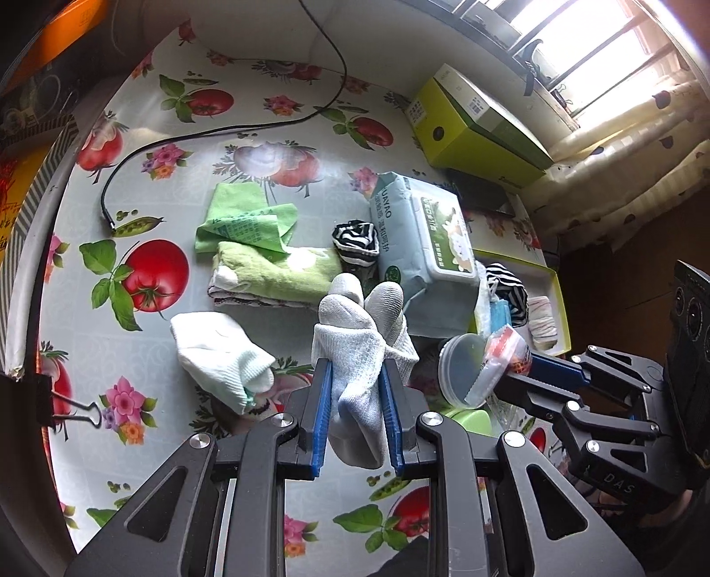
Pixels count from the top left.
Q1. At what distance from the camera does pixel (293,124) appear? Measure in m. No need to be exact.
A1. 0.30 m.

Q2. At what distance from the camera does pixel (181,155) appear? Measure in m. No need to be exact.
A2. 0.23 m.

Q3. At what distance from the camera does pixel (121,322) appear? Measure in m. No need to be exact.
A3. 0.17 m.

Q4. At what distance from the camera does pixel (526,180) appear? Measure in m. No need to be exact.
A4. 0.45 m.

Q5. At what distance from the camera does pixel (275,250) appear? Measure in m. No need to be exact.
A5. 0.21 m.

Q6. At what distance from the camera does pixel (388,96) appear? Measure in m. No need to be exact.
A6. 0.41 m.

